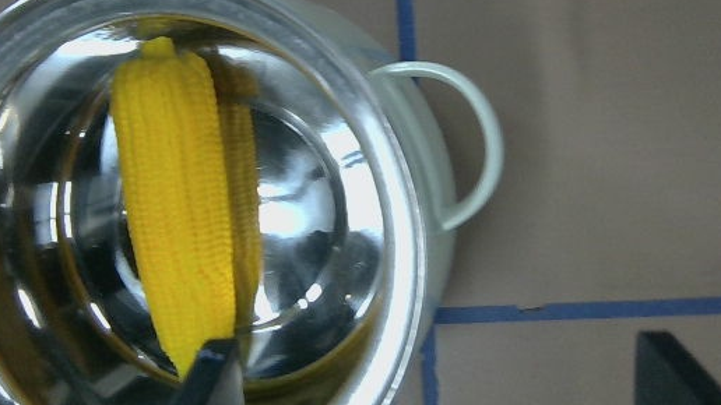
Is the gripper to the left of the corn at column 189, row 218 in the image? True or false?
False.
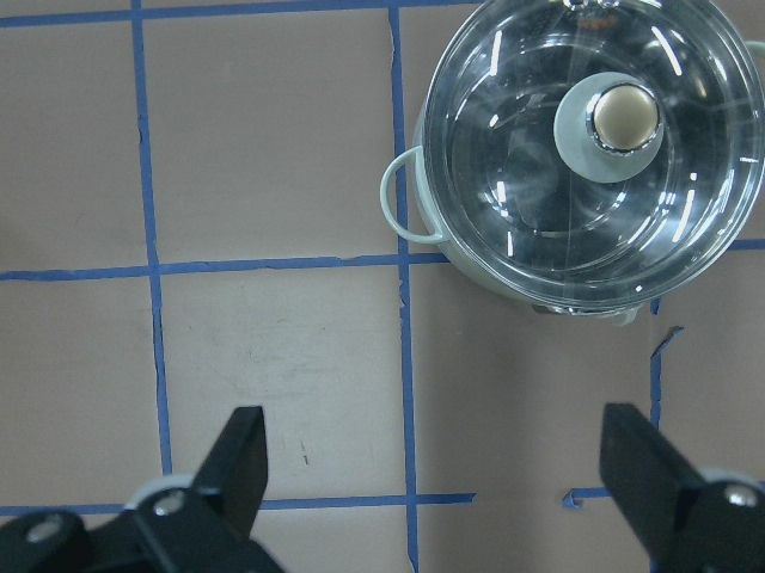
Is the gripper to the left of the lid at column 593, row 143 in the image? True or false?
True.
